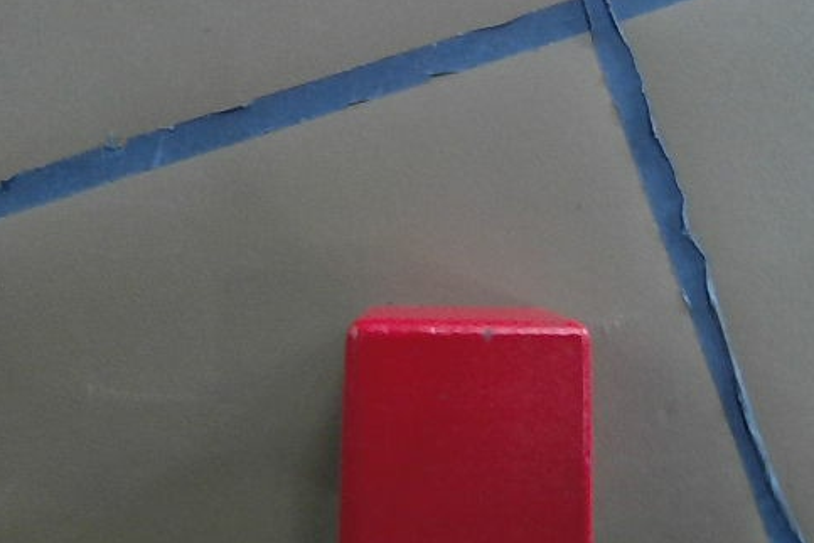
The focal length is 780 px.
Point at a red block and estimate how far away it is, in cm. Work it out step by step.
Position in the image: (467, 442)
Endpoints: (342, 441), (590, 441)
Apparent size = 590 - 342 = 248 px
Actual size ~ 4.9 cm
Depth = focal length * actual size / apparent size = 780 * 4.9 / 248 = 15.4 cm
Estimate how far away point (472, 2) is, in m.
0.21
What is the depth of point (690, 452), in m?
0.20
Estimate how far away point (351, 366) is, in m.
0.15
